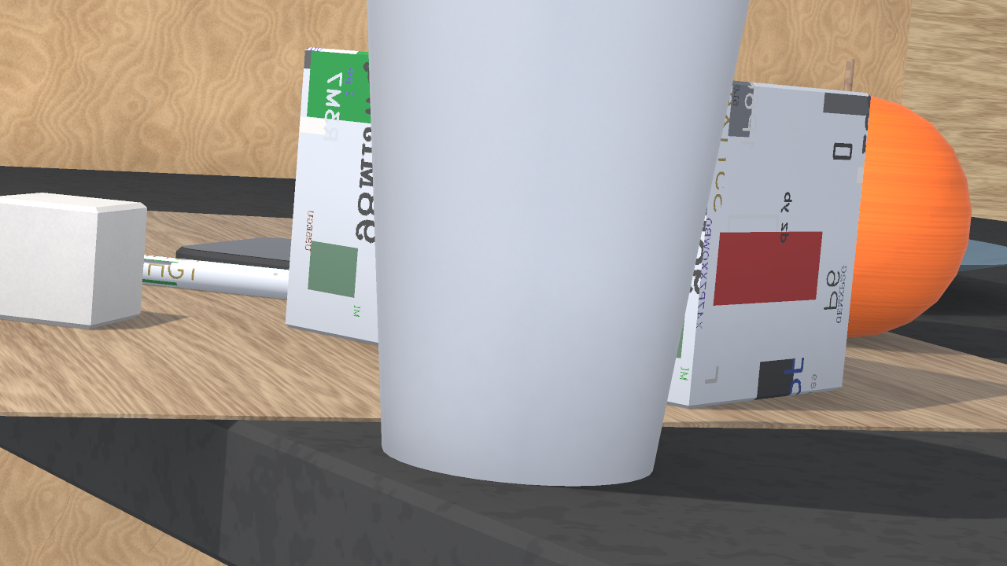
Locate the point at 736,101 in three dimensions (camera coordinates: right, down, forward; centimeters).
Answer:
(5.2, -4.0, 45.1)

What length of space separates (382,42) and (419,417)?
0.067 meters

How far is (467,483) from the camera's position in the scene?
1.164 ft

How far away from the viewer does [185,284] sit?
0.598 meters

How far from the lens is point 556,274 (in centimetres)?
35.0

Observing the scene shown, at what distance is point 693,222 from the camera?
0.365m

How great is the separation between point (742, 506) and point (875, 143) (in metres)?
0.246

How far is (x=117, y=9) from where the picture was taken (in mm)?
1126

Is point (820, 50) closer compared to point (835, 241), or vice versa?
point (835, 241)

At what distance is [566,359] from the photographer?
0.354m

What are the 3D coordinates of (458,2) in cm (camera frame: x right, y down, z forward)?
(-0.8, -4.7, 34.5)

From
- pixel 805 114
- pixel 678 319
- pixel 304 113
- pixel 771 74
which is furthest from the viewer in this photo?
pixel 771 74

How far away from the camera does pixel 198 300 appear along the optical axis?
0.574 metres

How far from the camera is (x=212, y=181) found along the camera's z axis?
1.112 metres

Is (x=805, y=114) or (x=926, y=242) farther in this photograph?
(x=926, y=242)

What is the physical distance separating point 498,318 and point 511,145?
0.030m

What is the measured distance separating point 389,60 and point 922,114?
349.7cm
